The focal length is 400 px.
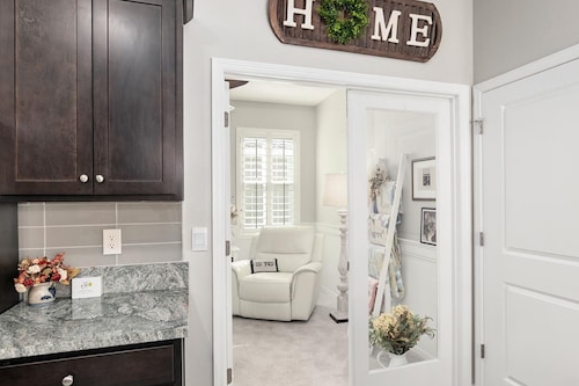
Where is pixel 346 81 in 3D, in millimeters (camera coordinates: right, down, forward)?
(340, -653, 2322)

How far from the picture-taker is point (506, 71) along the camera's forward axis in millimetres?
2307

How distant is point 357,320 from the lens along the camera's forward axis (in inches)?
96.6

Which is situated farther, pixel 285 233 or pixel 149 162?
pixel 285 233

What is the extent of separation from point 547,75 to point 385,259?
138cm

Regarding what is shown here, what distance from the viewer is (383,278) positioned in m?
2.52

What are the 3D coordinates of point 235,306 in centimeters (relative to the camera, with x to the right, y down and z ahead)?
(-58, 124, 434)

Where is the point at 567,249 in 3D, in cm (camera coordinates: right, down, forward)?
(142, 29, 193)

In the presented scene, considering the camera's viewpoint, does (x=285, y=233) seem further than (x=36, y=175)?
Yes

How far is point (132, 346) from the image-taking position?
144cm

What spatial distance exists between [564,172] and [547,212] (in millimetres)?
232

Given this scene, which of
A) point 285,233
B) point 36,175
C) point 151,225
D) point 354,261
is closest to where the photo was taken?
point 36,175

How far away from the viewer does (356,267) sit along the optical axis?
2.44m

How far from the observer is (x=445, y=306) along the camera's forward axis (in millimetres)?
2581

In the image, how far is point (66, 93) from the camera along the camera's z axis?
1638 mm

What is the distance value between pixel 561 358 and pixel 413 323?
83 centimetres

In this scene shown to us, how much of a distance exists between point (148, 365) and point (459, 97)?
2.32 m

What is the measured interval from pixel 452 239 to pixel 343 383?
127 centimetres

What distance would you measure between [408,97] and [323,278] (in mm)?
2885

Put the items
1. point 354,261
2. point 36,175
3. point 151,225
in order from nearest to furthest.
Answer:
point 36,175 → point 151,225 → point 354,261

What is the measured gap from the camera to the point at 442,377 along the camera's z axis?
2.58m

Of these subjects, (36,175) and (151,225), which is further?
(151,225)

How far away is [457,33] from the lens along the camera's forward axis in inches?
101
